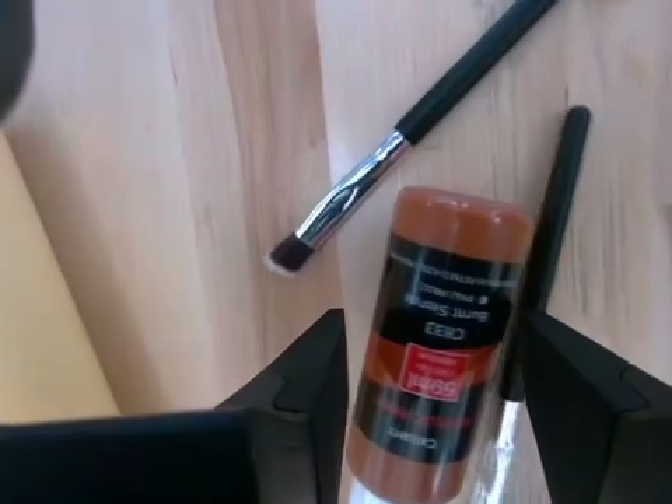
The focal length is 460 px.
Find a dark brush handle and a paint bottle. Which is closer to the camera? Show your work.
Dark brush handle: at (464, 76), depth ≈ 11.7 cm
Paint bottle: at (461, 235), depth ≈ 9.3 cm
Comparison: 9.3 < 11.7
Closer to the camera: paint bottle
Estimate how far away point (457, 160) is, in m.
0.12
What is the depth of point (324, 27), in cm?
12.2
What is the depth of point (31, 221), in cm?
12.7
